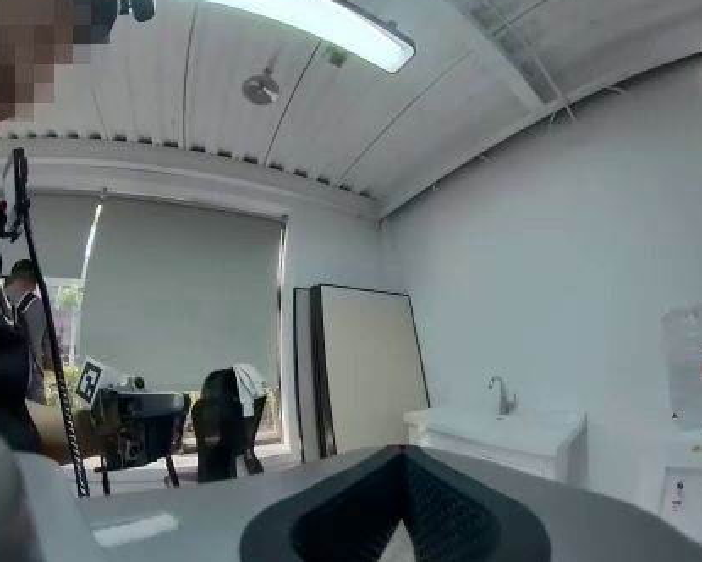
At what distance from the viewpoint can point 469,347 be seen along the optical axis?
1.714 meters

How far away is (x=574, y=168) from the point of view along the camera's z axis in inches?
46.41

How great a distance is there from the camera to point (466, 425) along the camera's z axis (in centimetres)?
118.3

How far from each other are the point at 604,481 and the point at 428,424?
1.114 metres

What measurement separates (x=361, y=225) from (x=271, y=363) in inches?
66.93

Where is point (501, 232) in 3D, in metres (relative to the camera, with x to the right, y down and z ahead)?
(1.051, -0.377, 1.621)

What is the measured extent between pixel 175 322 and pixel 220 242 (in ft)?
2.612

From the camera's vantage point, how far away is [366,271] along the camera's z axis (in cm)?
273.5

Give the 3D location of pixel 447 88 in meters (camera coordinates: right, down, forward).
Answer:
(0.575, -1.326, 1.475)

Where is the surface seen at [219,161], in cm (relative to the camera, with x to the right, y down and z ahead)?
(-119.5, -106.8, 219.7)

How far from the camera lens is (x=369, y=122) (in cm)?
186.7

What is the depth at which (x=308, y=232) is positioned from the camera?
257.0 cm

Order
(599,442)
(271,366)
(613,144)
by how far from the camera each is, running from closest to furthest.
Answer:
1. (599,442)
2. (613,144)
3. (271,366)

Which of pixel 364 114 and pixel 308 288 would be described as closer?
pixel 364 114

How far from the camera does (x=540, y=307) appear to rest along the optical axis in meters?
1.280

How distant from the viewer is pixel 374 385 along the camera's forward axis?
185.4 centimetres

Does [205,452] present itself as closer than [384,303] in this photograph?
Yes

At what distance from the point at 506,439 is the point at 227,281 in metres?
2.392

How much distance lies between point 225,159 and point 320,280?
1.404 m

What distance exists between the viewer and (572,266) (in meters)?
1.138

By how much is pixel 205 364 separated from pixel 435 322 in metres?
1.978

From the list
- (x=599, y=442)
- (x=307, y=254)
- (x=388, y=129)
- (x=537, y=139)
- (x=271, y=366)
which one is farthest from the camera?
(x=307, y=254)

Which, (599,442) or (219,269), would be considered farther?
(219,269)
